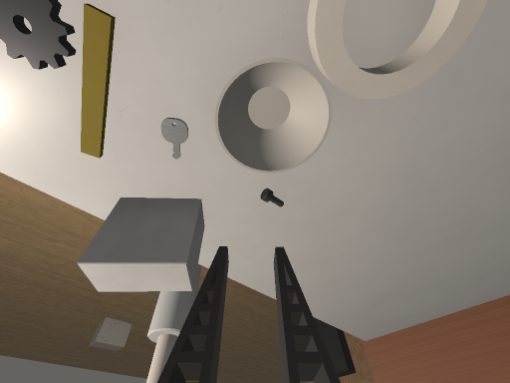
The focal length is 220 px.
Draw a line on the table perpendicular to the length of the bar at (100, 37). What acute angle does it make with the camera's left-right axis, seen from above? 29°
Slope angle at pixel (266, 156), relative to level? 58°
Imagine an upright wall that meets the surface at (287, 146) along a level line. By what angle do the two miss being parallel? 35°
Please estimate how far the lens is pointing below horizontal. 51°
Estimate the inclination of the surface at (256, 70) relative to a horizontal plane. 62°
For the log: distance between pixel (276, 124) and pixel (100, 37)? 152 mm
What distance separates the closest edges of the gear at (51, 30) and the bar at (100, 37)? 8 mm
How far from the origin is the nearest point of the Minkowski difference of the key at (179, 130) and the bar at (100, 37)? 47 mm
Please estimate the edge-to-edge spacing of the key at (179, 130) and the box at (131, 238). 56 mm
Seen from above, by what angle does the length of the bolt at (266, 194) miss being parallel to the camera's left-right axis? 39°
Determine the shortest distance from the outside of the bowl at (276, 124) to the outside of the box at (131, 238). 87 mm
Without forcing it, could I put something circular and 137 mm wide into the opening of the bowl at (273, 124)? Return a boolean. False
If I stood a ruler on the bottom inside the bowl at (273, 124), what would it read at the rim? 37 mm
